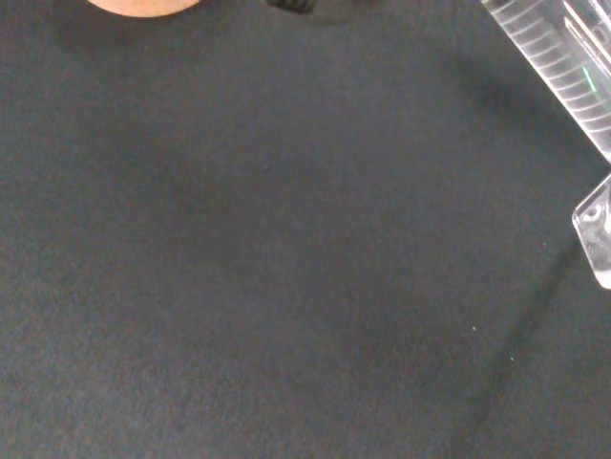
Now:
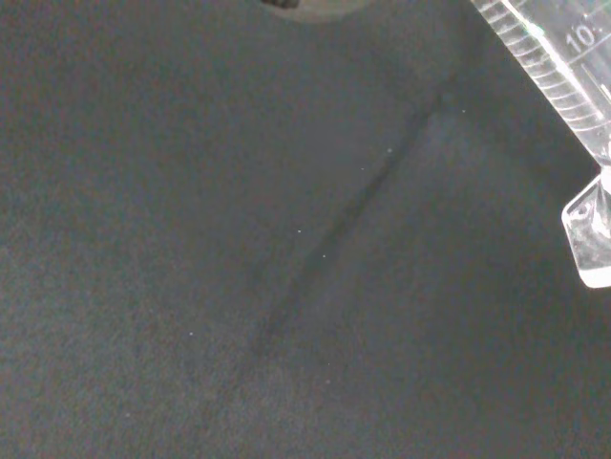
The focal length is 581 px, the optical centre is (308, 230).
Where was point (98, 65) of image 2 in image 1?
[233, 171]
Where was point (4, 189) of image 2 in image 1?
[146, 309]
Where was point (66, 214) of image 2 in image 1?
[208, 330]
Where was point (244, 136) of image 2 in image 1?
[392, 223]
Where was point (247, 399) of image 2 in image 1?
out of view
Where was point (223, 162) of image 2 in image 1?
[372, 254]
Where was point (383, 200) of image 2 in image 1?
[580, 281]
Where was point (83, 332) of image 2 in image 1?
out of view
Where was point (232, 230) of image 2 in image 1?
[391, 334]
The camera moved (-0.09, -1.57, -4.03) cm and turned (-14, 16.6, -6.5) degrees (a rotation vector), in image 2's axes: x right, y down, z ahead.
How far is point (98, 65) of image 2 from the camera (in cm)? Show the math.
In image 1: (233, 171)
Lens distortion: small
Corrected for the turn = (233, 171) rotated by (14, -16.6, 6.5) degrees = (56, -12)
Shift in y = -12 - 65 = -77 px
Pixels from centre = -12 - 230 = -242 px
Depth = (focal length * move down - pixels from centre * move ahead) / shift = (581 * (-1.57) - (-242) * (-4.03)) / (-77) = (-912.17 - 975.26) / (-77) = -1887.43 / (-77) = 24.5 cm
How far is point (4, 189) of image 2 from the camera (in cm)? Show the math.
In image 1: (146, 309)
Lens distortion: small
Corrected for the turn = (146, 309) rotated by (14, -16.6, 6.5) degrees = (-59, 134)
Shift in x = -59 - 4 = -63 px
Pixels from centre = -59 - 308 = -367 px
Depth = (focal length * move right - pixels from centre * move ahead) / shift = (581 * (-0.09) - (-367) * (-4.03)) / (-63) = (-52.29 - 1479.01) / (-63) = -1531.3 / (-63) = 24.3 cm
